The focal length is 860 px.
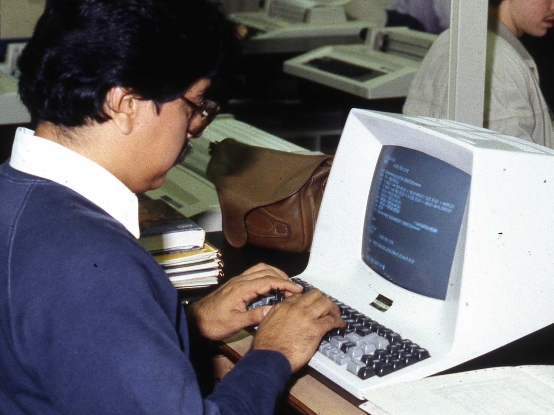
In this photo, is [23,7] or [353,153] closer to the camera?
[353,153]

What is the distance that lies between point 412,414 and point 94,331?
12.8 inches

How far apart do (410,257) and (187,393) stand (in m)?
0.44

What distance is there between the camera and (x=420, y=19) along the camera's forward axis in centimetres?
408

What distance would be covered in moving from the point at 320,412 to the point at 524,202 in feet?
1.14

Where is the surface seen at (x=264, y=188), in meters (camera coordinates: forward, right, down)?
(1.60, -0.02, -0.03)

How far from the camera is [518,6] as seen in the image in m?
2.19

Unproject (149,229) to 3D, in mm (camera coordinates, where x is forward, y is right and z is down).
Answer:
(1425, -207, 36)

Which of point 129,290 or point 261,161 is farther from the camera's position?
point 261,161

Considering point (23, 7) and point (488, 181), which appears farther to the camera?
point (23, 7)

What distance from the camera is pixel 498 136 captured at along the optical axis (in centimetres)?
118

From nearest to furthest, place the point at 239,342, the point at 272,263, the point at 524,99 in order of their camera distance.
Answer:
the point at 239,342 < the point at 272,263 < the point at 524,99

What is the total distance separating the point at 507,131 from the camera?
2022 millimetres

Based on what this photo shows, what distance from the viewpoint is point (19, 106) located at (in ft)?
9.87

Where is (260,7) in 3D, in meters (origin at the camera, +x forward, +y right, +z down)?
(5.09, -0.10, -1.18)

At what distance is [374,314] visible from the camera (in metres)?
1.17

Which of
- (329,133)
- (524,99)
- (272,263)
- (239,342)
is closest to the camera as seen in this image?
(239,342)

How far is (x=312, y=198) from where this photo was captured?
155 centimetres

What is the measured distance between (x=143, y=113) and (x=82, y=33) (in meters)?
0.10

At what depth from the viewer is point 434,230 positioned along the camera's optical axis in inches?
43.8

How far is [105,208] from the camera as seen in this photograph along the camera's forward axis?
36.4 inches

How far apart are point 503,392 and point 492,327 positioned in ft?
0.34

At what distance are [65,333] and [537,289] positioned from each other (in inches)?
21.5
